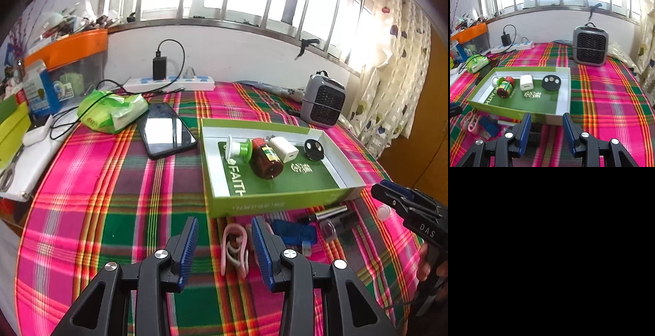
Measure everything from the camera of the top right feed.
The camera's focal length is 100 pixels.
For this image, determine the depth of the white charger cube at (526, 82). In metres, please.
0.244 metres, roughly.
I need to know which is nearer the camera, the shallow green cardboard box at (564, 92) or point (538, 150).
Point (538, 150) is nearer.
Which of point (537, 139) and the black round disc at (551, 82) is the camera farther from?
Farther: the black round disc at (551, 82)
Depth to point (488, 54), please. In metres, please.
Around 0.534 metres.
